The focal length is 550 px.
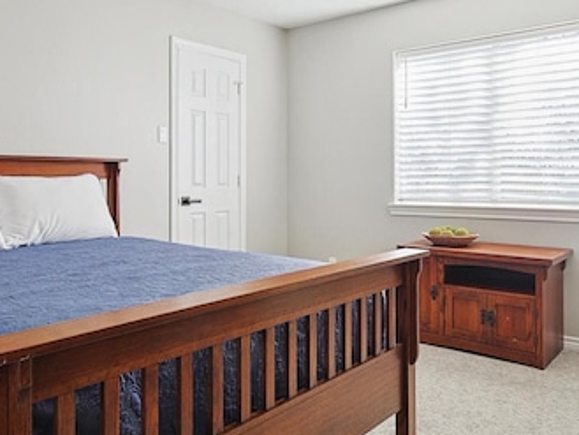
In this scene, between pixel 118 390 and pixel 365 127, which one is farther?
pixel 365 127

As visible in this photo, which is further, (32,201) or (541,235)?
(541,235)

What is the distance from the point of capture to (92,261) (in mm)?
2275

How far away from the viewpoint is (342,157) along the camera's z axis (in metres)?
4.60

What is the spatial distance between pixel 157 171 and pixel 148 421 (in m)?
2.93

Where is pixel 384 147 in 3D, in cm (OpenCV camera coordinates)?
(77, -57, 433)

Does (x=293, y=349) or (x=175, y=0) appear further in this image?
(x=175, y=0)

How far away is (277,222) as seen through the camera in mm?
4941

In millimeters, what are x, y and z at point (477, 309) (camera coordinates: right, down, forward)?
(1161, 555, 3351)

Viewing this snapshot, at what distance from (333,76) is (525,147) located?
174 centimetres

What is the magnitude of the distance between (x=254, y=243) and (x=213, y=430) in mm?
3416

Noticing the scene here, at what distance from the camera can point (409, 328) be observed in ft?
6.77

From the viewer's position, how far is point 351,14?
14.5ft

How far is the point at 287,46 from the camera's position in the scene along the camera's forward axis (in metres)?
4.93

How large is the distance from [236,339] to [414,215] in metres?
3.01

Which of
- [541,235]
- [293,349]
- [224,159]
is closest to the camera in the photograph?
[293,349]

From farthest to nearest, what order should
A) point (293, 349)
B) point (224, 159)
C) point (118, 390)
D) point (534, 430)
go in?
point (224, 159) → point (534, 430) → point (293, 349) → point (118, 390)

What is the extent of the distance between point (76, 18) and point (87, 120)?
0.64 metres

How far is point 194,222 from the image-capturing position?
13.8 feet

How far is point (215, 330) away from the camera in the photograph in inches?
52.2

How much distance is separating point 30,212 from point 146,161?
115 centimetres

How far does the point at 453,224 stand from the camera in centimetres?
397

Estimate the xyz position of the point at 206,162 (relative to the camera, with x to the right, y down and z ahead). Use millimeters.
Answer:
(-641, -436, 4286)
